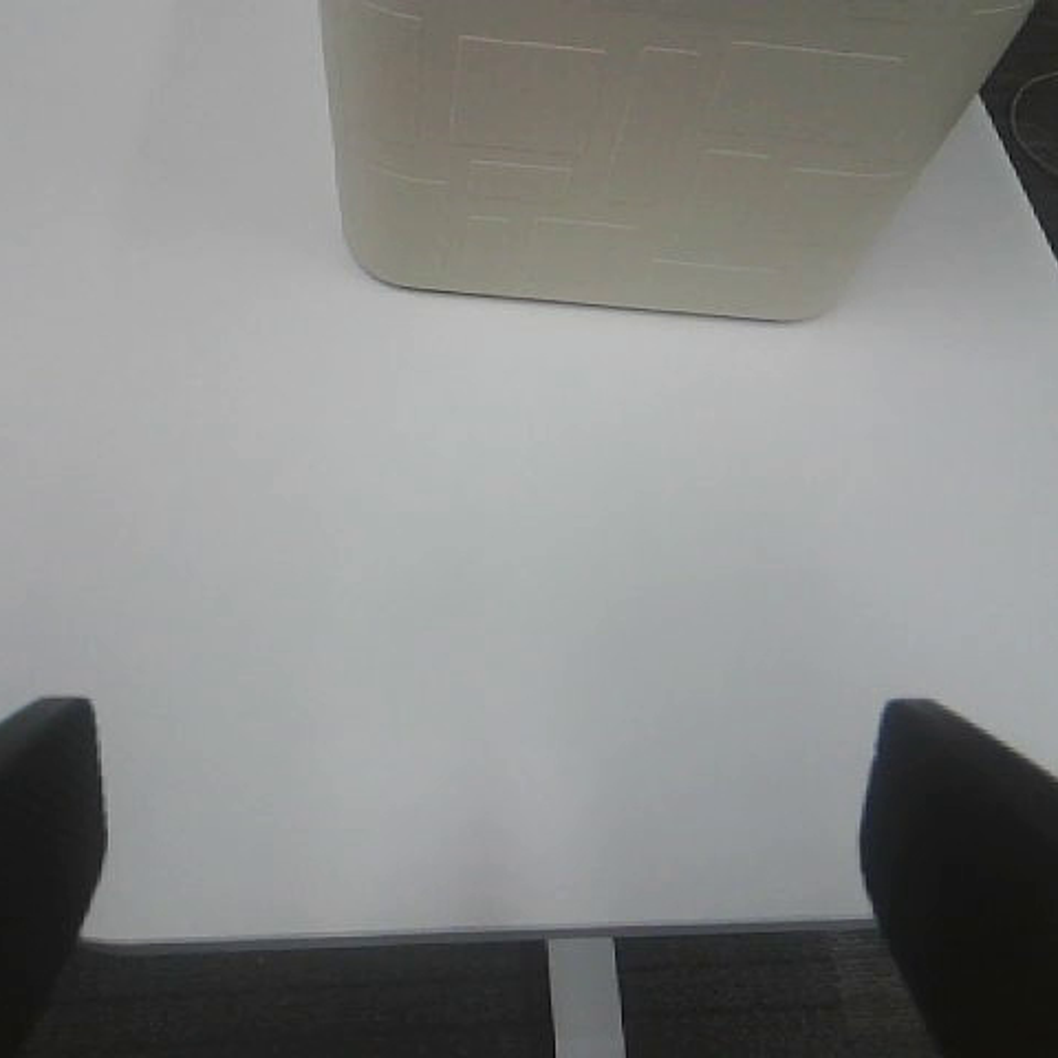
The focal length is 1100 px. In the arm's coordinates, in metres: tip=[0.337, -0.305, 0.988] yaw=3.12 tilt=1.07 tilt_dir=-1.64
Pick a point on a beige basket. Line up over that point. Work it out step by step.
Beige basket: pixel (651, 144)
Going straight down, the gripper lands: below the image
Error right in the image ~ 0.067 m
Error up in the image ~ 0.267 m
Image right, in the arm's axes = (cos(yaw), sin(yaw)) = (cos(3.12), sin(3.12)) = (-1.000, 0.022)
Image up, in the arm's axes = (-sin(yaw), cos(yaw)) = (-0.022, -1.000)
Move = error right * image right + error up * image up = 0.067 * (-1.000, 0.022) + 0.267 * (-0.022, -1.000) = (-0.073, -0.266) m
Goal = tip + move = (0.337, -0.305) + (-0.073, -0.266) = (0.264, -0.571) m
Distance to move = sqrt((-0.073)**2 + (-0.266)**2) = 0.276 m
Lined up already (within 0.02 m)? 0.276 >= 0.02, so no
